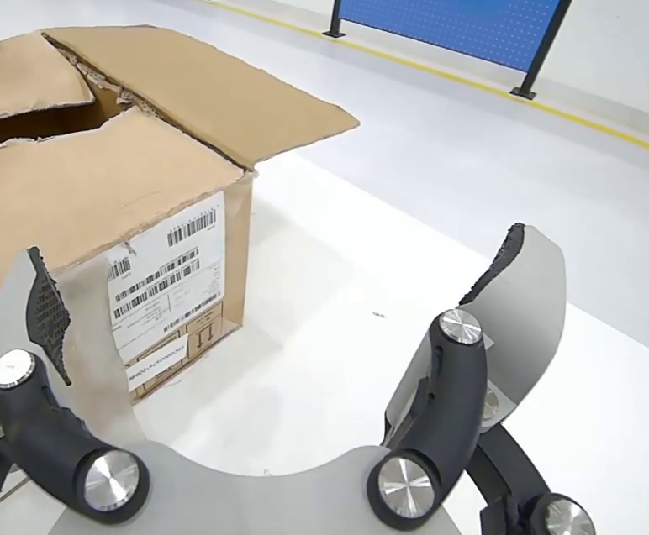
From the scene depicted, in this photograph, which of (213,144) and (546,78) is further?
(546,78)

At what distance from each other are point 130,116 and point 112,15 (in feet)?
10.51

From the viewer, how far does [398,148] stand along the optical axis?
1.83 metres

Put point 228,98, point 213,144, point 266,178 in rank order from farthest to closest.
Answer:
point 266,178
point 228,98
point 213,144

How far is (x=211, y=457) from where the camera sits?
278 mm

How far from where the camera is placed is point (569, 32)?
223.6 cm

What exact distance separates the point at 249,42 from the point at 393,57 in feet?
3.27

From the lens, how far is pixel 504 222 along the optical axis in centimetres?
157.6

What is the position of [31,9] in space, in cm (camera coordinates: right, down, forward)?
(-214.6, -185.5, 245.2)

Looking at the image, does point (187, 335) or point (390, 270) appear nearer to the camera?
point (187, 335)

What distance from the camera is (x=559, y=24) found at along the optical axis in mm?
2238

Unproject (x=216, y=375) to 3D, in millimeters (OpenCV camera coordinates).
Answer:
(-86, 84, 314)

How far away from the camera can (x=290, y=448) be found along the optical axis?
293 millimetres

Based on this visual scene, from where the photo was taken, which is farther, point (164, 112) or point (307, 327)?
point (307, 327)

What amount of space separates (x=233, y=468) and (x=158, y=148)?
0.694 feet

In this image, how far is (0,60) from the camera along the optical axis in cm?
29.4

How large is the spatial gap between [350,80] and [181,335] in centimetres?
232.8

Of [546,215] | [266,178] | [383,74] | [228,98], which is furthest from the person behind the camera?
[383,74]

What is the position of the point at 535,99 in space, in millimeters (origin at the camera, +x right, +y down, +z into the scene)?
(1276, -1012, 2474)

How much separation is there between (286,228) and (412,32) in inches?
110.45

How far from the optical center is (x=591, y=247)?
61.36 inches

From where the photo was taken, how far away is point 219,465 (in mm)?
276

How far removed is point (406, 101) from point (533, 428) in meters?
2.13
